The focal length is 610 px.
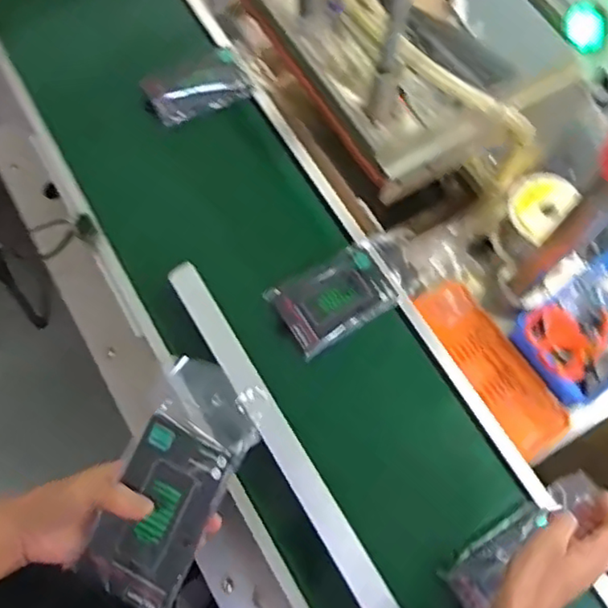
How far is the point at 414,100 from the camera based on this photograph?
0.817 metres

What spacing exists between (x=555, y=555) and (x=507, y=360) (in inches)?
13.43

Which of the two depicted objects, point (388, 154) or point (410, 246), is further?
point (410, 246)

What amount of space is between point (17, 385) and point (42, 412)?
9.3 cm

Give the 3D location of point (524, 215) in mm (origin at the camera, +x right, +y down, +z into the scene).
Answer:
(287, -116, 797)

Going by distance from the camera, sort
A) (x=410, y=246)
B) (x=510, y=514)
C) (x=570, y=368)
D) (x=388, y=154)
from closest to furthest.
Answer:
(x=388, y=154)
(x=510, y=514)
(x=570, y=368)
(x=410, y=246)

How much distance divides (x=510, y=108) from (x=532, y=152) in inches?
7.52

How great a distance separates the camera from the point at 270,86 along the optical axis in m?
0.853

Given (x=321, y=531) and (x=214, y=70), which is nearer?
(x=321, y=531)

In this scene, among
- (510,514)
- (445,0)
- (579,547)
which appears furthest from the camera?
(445,0)

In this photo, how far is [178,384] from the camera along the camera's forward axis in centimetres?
65.7

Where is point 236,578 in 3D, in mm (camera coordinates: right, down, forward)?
(-77, 312, 703)

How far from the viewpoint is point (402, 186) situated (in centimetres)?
62.2

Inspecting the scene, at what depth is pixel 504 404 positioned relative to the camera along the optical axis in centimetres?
77.5

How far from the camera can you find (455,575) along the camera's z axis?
24.75 inches

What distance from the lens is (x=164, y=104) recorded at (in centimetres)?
81.2

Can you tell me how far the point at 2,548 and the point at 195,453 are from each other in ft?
0.503

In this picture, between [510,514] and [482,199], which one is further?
[482,199]

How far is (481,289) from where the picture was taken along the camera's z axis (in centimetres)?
84.1

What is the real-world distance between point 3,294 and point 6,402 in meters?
0.293

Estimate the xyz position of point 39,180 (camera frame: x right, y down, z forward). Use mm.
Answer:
(-372, -173, 862)

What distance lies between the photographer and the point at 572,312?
0.790 meters

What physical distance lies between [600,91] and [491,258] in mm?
444
